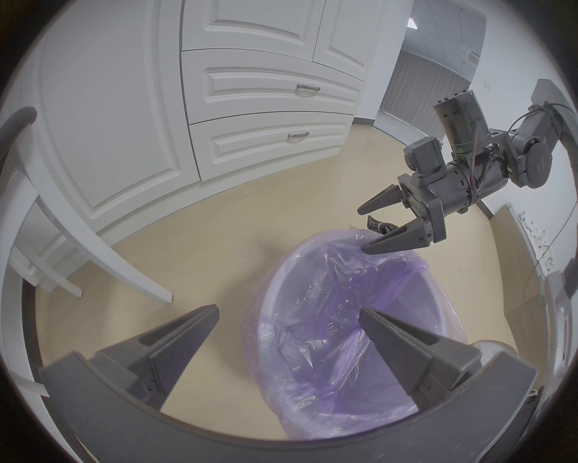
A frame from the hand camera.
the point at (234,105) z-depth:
13.5 in
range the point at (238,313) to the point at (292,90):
26.2 in
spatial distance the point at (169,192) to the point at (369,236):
20.6 in
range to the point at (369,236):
7.1 in
